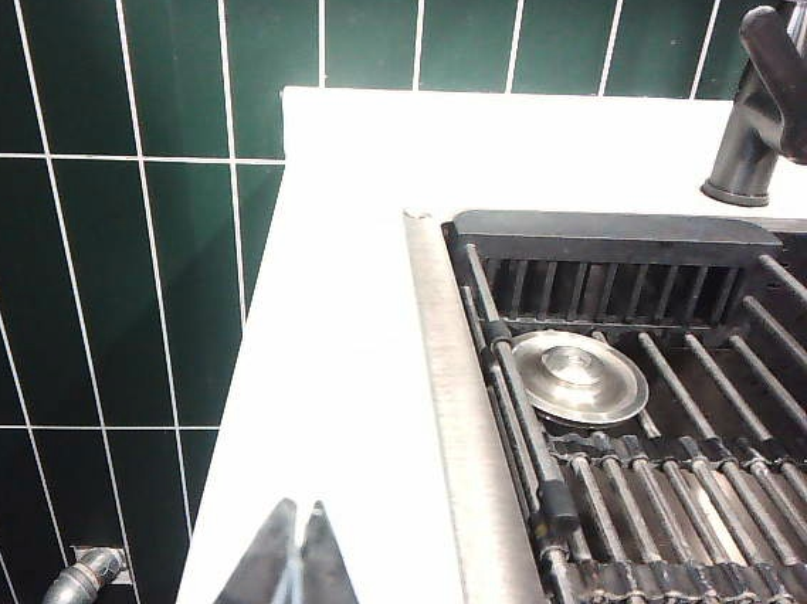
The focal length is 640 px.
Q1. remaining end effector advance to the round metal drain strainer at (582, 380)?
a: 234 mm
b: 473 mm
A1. a

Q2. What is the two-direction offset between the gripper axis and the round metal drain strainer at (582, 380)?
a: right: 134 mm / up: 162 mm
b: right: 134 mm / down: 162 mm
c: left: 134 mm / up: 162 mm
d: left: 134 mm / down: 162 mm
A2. b

